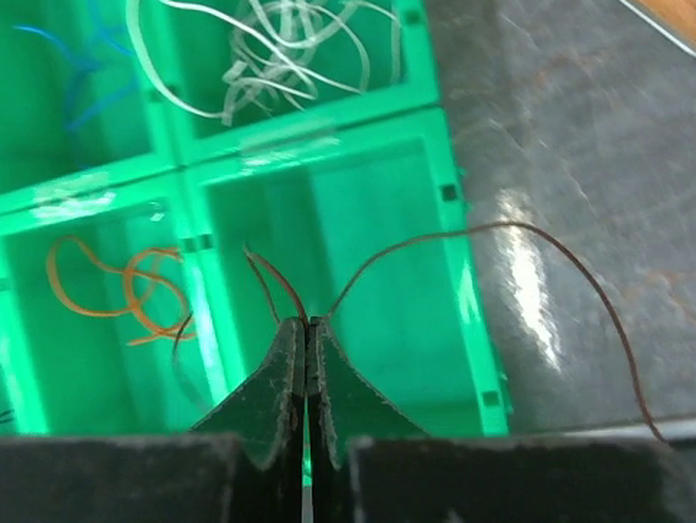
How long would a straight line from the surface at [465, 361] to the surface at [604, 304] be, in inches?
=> Approximately 3in.
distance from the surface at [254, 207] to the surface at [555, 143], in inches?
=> Approximately 6in.
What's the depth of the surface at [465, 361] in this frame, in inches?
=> Approximately 13in.
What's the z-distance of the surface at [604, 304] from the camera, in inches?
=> Approximately 12in.
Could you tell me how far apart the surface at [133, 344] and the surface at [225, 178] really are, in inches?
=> Approximately 6in.
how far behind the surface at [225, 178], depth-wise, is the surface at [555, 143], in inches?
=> Approximately 2in.
